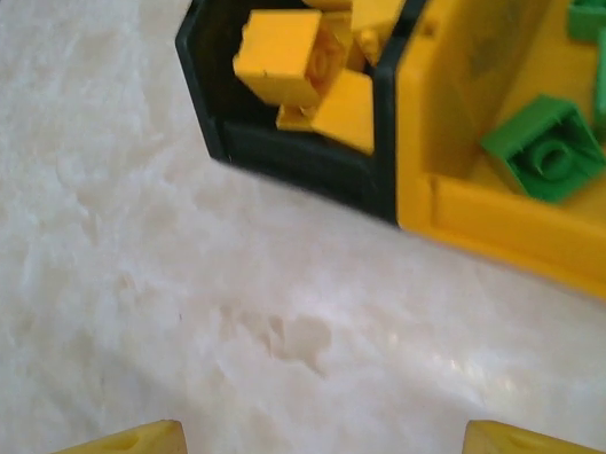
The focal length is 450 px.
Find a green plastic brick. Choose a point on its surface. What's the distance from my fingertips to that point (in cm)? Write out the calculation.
Where the fingertips would meet: pixel (325, 443), depth ≈ 9.3 cm
Green plastic brick: pixel (547, 153), depth ≈ 17.4 cm
Ahead = object depth − fingertip depth = 17.4 − 9.3 = 8.1 cm
Right of the fingertips ≈ 8.7 cm
Down from the fingertips ≈ -8.2 cm
Total distance = √(ahead² + right² + down²) = √(8.1² + 8.7² + (-8.2)²) = 14.4 cm
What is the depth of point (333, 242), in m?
0.24
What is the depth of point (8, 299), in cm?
37.8
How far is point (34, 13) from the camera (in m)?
0.45
